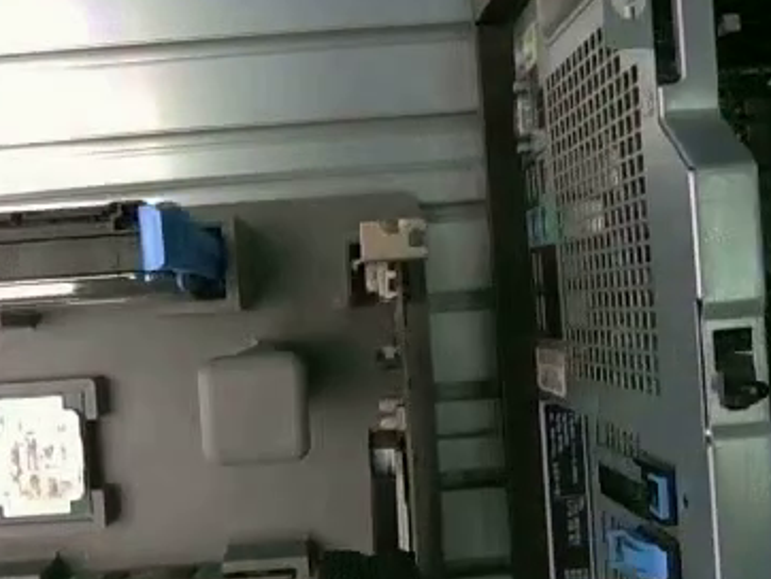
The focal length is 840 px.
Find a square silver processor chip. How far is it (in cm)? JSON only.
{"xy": [30, 441], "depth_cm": 35.1}
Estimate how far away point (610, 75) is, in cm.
25.2
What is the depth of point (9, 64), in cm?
36.9
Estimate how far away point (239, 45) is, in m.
0.371
